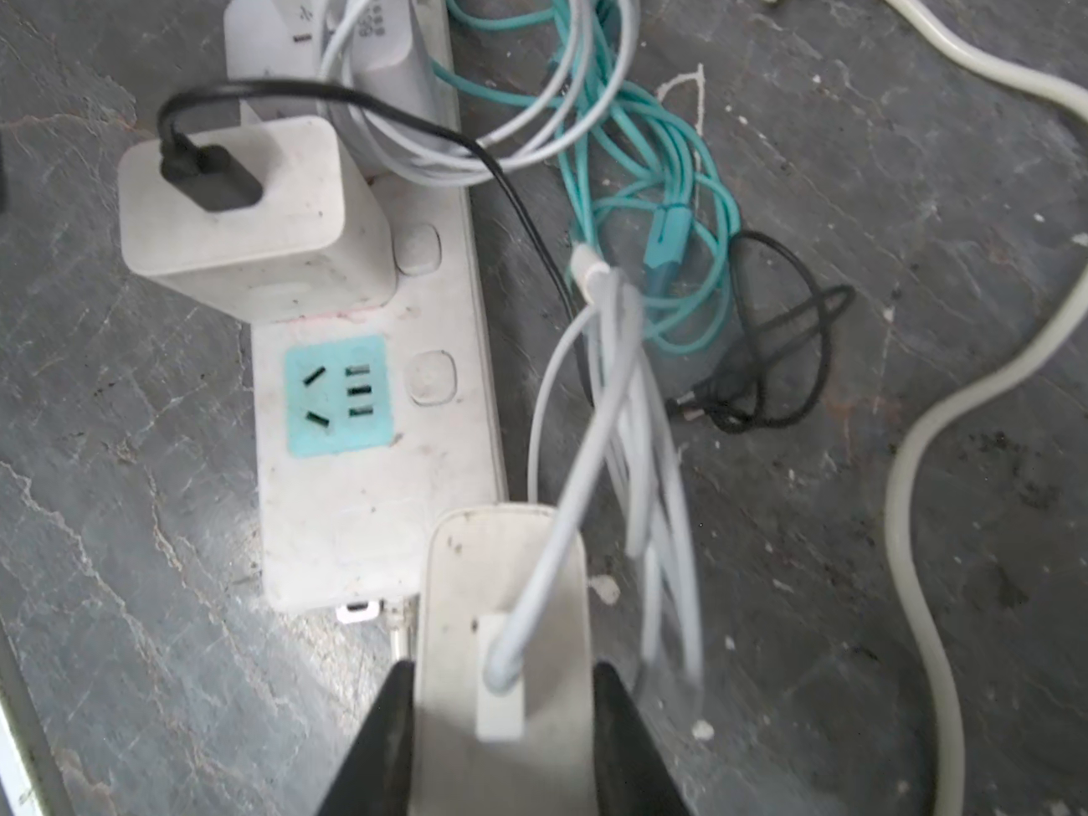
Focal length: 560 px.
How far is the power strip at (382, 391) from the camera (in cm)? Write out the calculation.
Actual span ~ 7.6 cm
Edge pixels: (255, 398), (492, 386)
Apparent span = sqrt((492 - 255)**2 + (398 - 386)**2) = 237 px
Depth = focal length * actual span / apparent span = 560 * 7.6 / 237 = 18.0 cm
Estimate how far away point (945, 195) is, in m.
0.216
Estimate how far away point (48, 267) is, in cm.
22.9
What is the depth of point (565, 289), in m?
0.213
